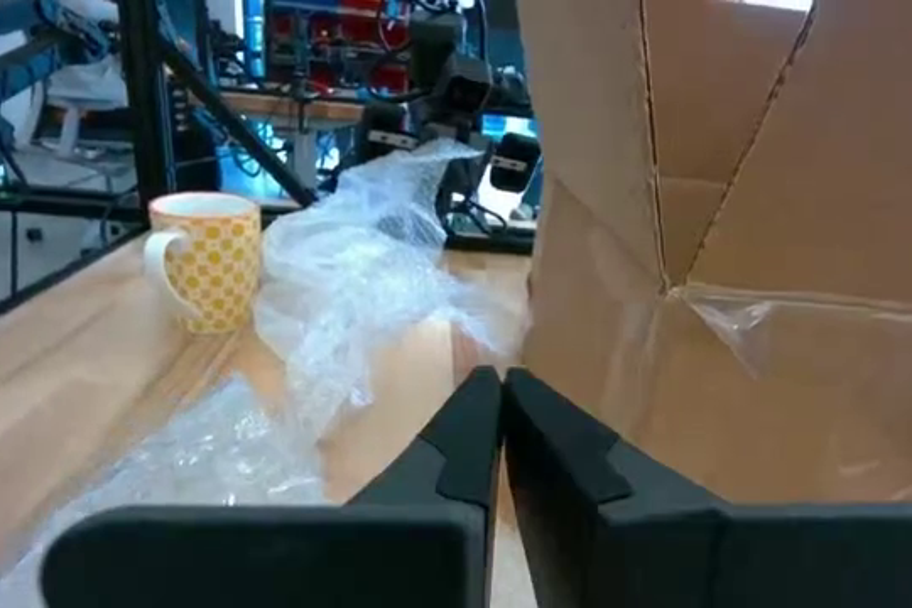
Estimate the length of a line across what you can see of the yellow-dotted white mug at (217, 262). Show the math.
Real size ≈ 8.6 cm
Opposite edges: (146, 262), (260, 262)
Apparent size = 260 - 146 = 114 px
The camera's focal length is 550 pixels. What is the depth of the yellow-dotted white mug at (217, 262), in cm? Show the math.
Depth = focal length · real size / apparent size = 550 · 8.6 / 114 = 41.5 cm
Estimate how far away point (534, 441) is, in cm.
7.9
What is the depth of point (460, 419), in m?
0.08
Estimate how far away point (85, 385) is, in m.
0.38
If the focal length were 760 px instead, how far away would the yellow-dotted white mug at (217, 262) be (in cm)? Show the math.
Depth = focal length · real size / apparent size = 760 · 8.6 / 114 = 57.3 cm
